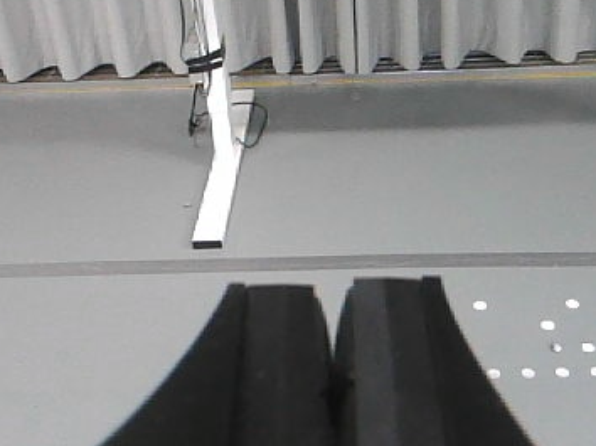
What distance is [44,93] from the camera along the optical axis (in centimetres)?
230.7

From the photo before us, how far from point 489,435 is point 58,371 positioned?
4.576 ft

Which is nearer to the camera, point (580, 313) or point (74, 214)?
point (580, 313)

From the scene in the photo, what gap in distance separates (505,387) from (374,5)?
1174 millimetres

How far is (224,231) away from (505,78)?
95.9 cm

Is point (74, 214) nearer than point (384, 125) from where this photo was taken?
Yes

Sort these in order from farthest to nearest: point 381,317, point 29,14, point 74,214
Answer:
1. point 29,14
2. point 74,214
3. point 381,317

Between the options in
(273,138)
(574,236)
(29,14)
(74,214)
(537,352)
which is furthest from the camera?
(29,14)

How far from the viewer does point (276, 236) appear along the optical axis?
1.684 m

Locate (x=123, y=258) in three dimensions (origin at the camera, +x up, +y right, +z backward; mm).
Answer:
(-67, -338, -1647)

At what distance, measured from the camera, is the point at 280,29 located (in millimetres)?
2165

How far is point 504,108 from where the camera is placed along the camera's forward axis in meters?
2.055

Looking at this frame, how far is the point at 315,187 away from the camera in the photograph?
1823mm

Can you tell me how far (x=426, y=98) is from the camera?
2131 millimetres

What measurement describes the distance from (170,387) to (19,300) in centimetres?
155.4

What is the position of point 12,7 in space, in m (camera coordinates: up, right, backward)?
(0.586, -0.775, -2.242)

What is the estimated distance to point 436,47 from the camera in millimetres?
2230

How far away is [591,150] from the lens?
1860 millimetres

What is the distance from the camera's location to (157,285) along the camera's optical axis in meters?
1.566

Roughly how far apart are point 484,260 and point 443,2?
33.00 inches

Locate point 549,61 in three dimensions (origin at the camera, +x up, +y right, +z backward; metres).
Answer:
(0.438, 0.685, -2.203)

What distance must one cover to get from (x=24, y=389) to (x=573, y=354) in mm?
877

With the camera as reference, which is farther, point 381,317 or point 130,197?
point 130,197
